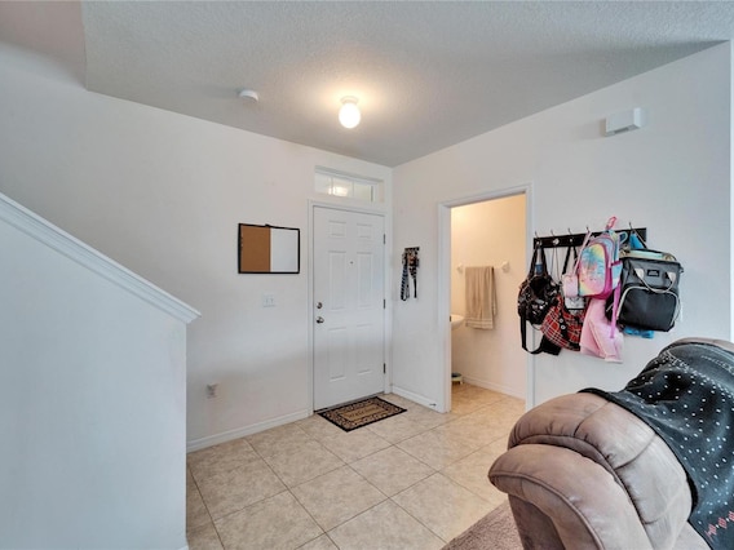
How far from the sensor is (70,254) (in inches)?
52.7

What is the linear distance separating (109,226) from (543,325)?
300cm

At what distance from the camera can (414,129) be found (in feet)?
9.04

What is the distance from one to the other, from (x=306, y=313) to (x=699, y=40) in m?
3.04

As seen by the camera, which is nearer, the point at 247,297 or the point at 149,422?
the point at 149,422

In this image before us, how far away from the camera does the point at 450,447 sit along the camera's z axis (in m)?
2.55

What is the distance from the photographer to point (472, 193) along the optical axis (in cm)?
291

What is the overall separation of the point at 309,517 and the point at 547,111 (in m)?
3.00

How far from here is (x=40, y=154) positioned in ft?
6.81

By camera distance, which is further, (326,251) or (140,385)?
(326,251)

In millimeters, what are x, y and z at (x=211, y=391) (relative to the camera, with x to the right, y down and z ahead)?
(-1184, 890, 2590)

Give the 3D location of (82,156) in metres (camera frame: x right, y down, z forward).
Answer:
(-1.83, -0.76, 2.18)

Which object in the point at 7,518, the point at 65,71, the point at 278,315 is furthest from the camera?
the point at 278,315

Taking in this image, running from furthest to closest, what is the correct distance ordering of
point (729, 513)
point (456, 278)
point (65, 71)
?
1. point (456, 278)
2. point (65, 71)
3. point (729, 513)

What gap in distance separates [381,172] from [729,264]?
2767mm

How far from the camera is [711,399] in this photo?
0.83 meters

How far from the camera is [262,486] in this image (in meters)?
2.11

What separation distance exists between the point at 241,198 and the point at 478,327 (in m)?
2.79

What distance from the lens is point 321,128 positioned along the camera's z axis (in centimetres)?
272

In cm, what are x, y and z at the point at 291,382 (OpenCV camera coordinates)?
(-67, 95, 300)

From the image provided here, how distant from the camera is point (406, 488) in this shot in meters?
2.08

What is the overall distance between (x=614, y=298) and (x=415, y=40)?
1758 millimetres

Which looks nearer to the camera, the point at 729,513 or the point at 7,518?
the point at 729,513
